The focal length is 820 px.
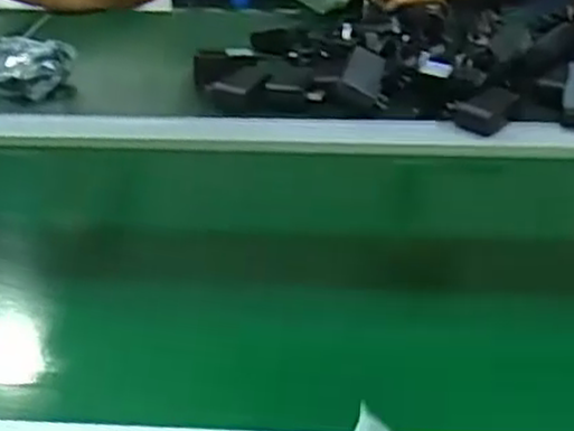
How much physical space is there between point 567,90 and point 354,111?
22.9 centimetres

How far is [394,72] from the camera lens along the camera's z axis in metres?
0.95

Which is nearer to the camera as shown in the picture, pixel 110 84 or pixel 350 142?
pixel 350 142

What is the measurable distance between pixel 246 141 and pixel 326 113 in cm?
9.3

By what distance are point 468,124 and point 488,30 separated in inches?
9.91

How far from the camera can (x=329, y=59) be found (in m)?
1.01

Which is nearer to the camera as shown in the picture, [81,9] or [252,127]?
[252,127]

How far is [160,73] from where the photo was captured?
136.4cm

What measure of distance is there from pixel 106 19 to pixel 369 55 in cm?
54.3

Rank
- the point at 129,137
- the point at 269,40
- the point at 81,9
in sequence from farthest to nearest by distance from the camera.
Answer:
the point at 81,9 > the point at 269,40 > the point at 129,137

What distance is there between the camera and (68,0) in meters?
1.31

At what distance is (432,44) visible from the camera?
105.6 centimetres

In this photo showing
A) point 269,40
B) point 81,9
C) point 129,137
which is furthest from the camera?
point 81,9

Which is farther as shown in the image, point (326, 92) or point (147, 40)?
point (147, 40)

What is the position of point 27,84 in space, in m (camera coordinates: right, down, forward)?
(-0.305, -0.154, 0.969)

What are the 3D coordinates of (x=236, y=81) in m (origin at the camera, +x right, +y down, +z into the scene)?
(-0.059, -0.159, 0.970)

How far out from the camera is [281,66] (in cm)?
97.1

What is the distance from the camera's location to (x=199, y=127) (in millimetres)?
895

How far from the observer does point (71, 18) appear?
128.5 cm

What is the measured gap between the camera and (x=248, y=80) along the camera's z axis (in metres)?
0.97

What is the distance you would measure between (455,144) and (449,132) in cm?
1.5

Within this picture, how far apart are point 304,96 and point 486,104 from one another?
0.652 ft

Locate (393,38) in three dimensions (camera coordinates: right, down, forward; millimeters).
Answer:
(125, -207, 957)
